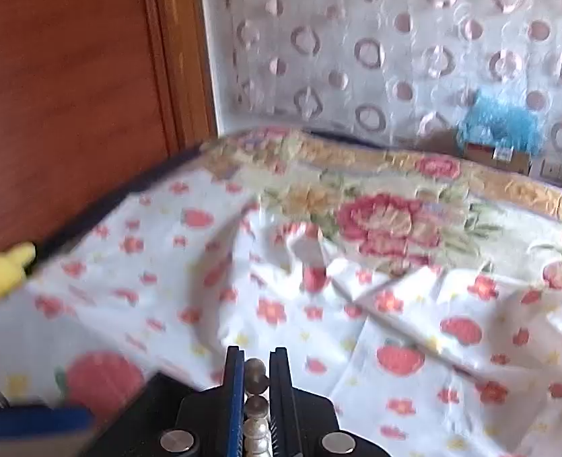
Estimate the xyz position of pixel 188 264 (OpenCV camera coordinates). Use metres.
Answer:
(-0.180, 0.068, 0.791)

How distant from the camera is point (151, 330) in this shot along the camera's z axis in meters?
0.616

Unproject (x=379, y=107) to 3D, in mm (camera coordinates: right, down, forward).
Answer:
(481, -589, 1918)

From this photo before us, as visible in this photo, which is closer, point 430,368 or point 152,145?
point 430,368

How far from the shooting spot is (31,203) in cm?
88.6

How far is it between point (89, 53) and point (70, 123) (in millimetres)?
197

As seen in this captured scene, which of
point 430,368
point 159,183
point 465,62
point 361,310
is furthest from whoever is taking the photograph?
point 465,62

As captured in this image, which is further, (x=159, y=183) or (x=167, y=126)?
(x=167, y=126)

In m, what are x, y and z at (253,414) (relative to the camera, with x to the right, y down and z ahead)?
(-0.008, 0.053, 0.111)

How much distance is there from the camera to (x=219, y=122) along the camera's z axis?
237.4cm

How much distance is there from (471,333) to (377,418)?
0.255 m

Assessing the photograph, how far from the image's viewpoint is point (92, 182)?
1054 millimetres

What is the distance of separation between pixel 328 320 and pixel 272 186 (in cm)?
53.8

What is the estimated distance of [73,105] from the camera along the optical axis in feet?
3.089

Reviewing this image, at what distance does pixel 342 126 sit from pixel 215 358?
5.589 ft

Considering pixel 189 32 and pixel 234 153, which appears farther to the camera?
pixel 189 32

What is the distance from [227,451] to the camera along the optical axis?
2.95 inches

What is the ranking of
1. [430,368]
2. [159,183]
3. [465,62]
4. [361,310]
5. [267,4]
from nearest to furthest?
[430,368] → [361,310] → [159,183] → [465,62] → [267,4]

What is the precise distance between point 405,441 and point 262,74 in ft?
6.488

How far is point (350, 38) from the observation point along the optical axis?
1800 millimetres

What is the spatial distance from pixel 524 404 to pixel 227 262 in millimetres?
526

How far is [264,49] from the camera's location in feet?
6.625

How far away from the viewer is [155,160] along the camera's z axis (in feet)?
4.160
